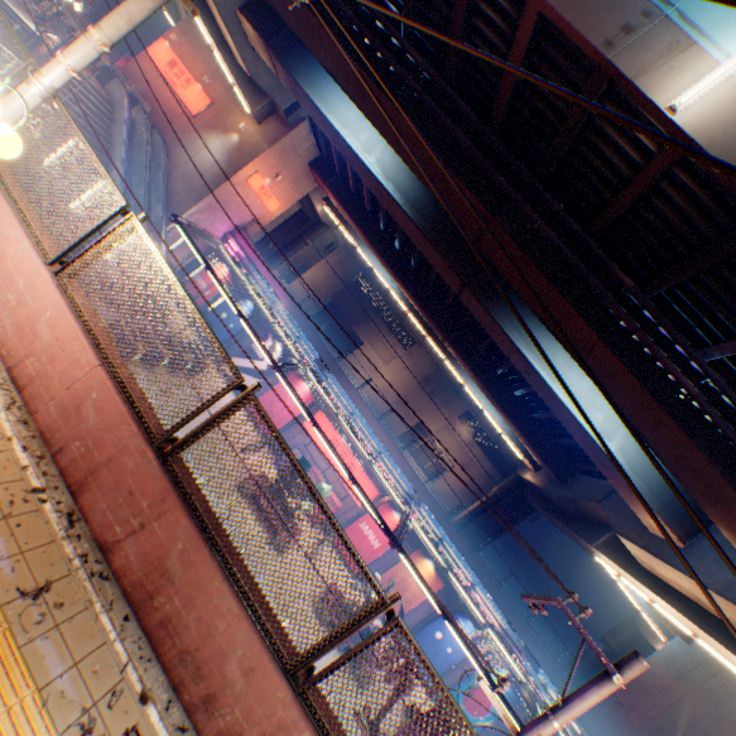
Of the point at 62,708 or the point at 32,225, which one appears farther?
the point at 32,225

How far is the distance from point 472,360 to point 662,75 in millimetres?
20137

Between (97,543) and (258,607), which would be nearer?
(258,607)

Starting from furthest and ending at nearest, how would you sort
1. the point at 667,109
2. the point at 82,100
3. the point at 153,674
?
the point at 82,100
the point at 667,109
the point at 153,674

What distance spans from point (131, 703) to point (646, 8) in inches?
445

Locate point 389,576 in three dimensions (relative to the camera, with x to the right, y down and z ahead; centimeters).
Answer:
(134, 1305, 2569)

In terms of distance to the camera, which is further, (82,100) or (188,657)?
(82,100)

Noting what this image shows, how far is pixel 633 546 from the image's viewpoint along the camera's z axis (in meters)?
15.5

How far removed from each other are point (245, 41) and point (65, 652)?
2448 cm

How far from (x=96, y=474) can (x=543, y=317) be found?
35.0ft

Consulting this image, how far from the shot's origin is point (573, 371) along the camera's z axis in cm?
1448

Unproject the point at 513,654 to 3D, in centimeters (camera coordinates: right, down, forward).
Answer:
(579, 1143, 1651)

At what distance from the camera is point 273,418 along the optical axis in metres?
27.7

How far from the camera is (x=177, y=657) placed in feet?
12.9

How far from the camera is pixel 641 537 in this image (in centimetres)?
1521

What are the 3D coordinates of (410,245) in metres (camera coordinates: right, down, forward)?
(2.71, -7.77, 25.43)

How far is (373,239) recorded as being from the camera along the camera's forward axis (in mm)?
27641

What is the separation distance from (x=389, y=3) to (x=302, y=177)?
67.0 feet

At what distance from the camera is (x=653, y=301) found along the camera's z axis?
365 inches

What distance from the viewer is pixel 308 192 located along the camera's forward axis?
31.6 m

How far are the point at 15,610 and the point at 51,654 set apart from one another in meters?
0.45

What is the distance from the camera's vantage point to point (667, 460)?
10397mm

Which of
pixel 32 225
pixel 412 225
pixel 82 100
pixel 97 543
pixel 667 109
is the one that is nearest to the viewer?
pixel 97 543
